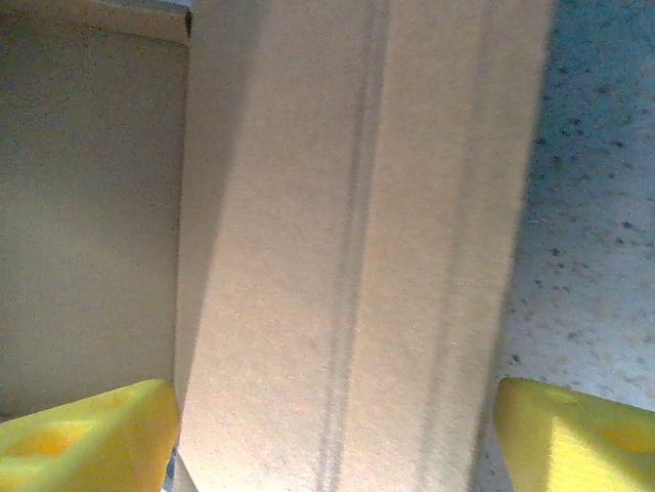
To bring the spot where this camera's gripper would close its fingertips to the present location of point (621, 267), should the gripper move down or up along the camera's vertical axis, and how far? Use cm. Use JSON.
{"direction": "up", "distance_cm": 2.9}

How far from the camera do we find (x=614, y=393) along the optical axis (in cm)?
12.4

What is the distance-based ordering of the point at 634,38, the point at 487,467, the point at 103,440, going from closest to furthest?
the point at 103,440 → the point at 634,38 → the point at 487,467

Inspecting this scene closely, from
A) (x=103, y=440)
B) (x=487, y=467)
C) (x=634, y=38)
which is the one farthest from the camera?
(x=487, y=467)

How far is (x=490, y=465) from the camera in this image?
15.0 centimetres

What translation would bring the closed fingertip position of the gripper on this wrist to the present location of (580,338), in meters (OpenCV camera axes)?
(0.081, -0.006, 0.036)

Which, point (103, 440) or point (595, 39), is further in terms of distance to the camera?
point (595, 39)

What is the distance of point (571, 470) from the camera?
0.06 m

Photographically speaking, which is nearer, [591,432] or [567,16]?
[591,432]

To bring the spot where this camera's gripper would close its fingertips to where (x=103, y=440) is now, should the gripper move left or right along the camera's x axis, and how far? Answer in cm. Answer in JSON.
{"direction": "left", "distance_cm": 3.8}

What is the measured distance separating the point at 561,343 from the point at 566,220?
0.04 m

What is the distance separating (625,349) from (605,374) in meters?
0.01

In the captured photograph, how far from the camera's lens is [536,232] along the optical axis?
0.447 feet

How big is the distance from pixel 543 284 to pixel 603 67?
0.07m

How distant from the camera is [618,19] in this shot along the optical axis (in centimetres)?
11.8

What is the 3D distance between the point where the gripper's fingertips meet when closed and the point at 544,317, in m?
0.09

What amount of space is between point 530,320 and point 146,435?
0.12 m

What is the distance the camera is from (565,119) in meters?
0.13

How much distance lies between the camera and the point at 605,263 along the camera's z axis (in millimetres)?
124

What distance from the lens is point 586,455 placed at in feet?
0.19

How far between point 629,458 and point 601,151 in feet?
0.32

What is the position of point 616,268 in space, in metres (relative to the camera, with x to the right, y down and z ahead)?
(0.089, 0.006, 0.122)

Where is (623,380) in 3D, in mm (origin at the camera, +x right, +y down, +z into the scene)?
(91, 40, 122)

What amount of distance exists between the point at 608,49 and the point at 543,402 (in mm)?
110

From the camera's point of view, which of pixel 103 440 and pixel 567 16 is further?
pixel 567 16

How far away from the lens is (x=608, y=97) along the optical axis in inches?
4.76

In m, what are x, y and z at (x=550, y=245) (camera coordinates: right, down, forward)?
(0.074, -0.002, 0.134)
